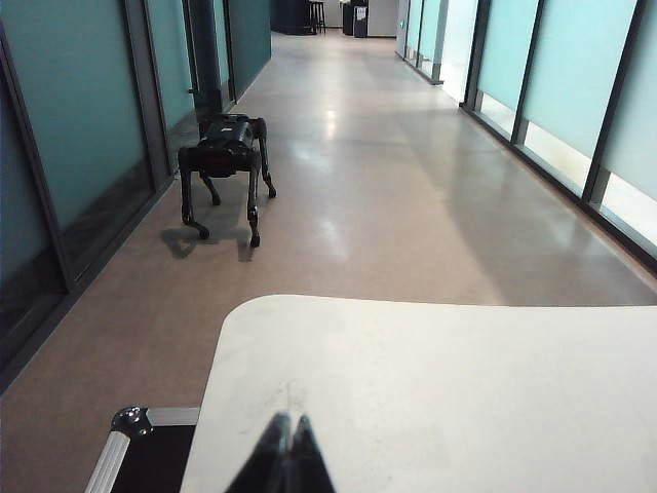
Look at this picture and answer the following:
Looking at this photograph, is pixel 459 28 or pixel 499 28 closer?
pixel 499 28

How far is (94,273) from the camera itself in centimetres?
198.8

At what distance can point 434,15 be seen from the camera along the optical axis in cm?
511.9

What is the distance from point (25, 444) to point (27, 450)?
0.080ft

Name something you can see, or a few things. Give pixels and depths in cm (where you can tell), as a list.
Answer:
- robot dog [227,154]: 213.0 cm
- dark door [206,52]

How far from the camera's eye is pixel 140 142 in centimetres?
263.4

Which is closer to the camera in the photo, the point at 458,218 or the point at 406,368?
the point at 406,368

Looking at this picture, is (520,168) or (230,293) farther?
(520,168)

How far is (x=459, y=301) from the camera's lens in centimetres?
178.0

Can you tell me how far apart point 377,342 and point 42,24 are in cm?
208.5

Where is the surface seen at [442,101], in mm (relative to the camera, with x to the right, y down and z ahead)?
(1119, -1554, 4949)

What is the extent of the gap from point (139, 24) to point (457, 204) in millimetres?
2067

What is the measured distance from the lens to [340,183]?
9.460 ft

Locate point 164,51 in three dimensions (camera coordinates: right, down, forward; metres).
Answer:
(-1.086, -1.234, 2.950)

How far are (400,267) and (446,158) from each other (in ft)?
5.267

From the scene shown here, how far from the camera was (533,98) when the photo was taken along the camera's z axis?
3131 mm

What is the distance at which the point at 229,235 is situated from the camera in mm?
2281

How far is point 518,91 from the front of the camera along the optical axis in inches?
131.63
